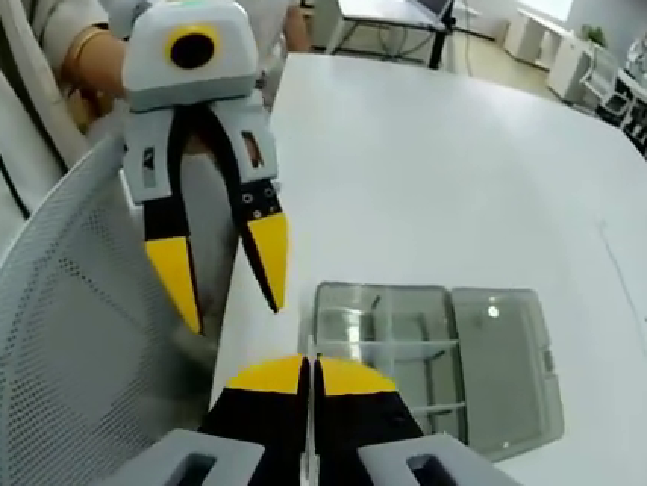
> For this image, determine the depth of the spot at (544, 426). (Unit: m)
0.203
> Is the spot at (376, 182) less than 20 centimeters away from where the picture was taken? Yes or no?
No
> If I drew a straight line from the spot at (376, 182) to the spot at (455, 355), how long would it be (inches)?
9.6
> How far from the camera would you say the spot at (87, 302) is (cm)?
19.2
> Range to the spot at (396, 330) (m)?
0.288
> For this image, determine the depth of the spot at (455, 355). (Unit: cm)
23.7
